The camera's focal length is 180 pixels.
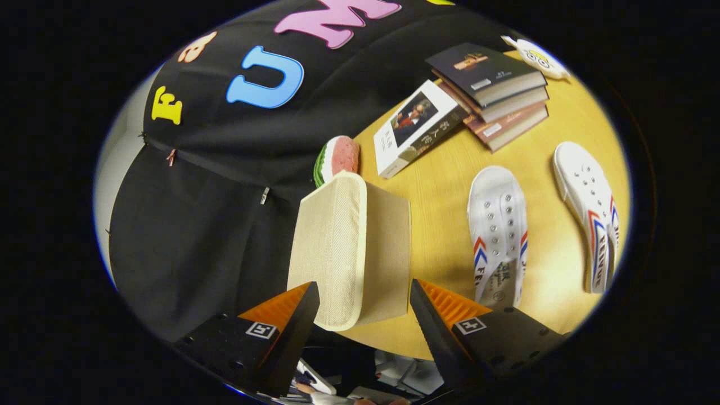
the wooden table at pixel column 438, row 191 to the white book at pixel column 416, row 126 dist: 17.2 centimetres.
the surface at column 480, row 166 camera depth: 27.7 centimetres.
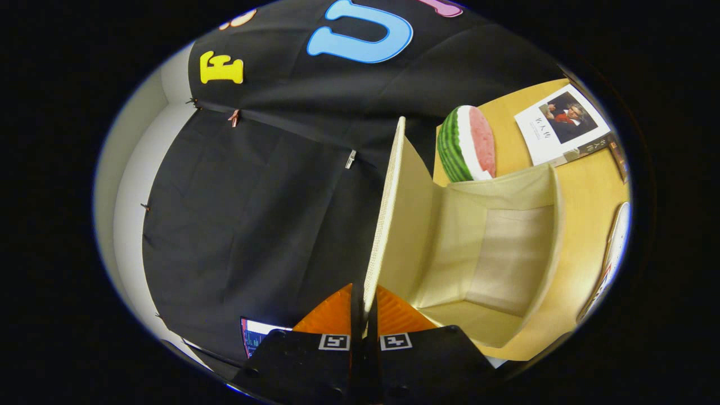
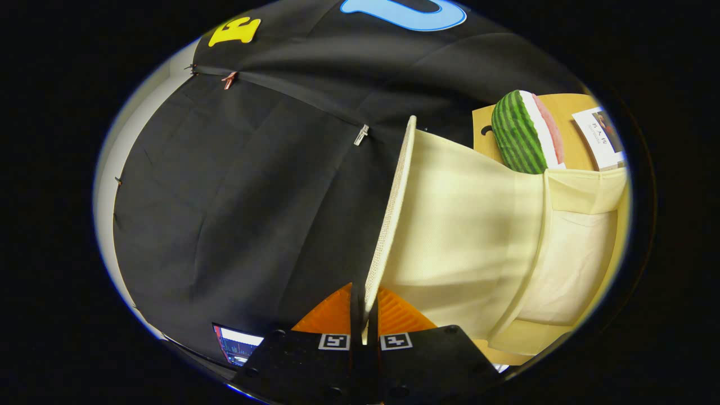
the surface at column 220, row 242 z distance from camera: 52.4 centimetres.
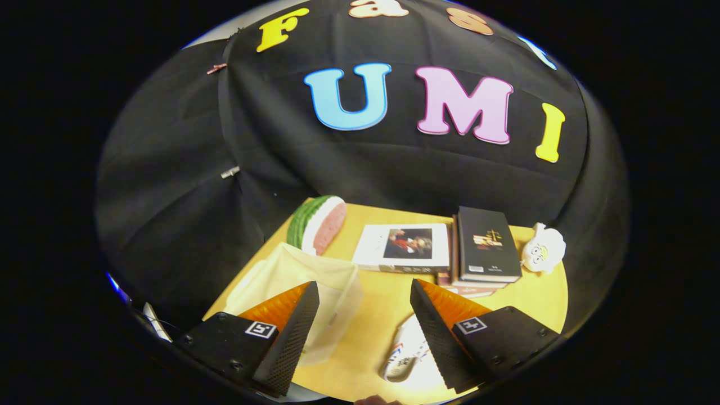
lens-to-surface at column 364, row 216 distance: 72.0 centimetres.
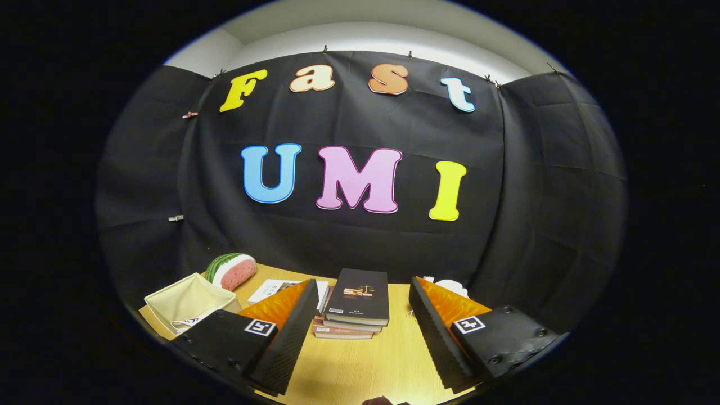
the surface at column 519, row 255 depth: 71.5 centimetres.
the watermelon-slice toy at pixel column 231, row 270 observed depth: 52.3 centimetres.
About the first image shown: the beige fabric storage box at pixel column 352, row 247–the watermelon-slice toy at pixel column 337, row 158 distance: 38.2 centimetres.
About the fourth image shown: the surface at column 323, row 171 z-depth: 82.5 centimetres.
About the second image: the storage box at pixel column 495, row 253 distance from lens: 28.8 centimetres.
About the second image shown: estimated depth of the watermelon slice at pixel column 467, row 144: 34.9 centimetres.
